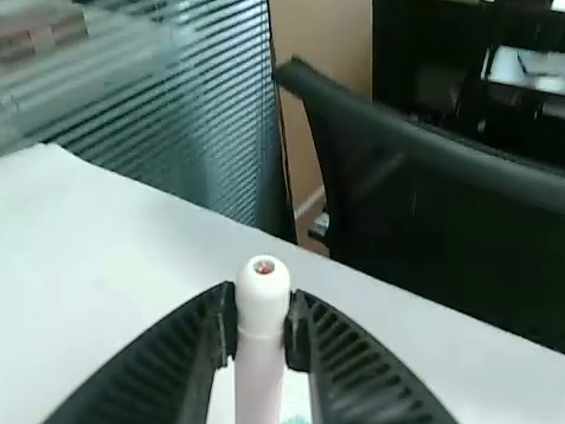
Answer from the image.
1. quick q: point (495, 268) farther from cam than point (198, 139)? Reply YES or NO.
NO
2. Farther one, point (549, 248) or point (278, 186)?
point (278, 186)
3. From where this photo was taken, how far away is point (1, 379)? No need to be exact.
approx. 46 centimetres
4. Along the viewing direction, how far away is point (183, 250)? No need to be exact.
approx. 59 centimetres
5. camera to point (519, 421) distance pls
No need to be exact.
approx. 43 centimetres
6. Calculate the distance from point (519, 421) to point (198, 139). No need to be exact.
approx. 81 centimetres
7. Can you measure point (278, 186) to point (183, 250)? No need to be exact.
approx. 80 centimetres
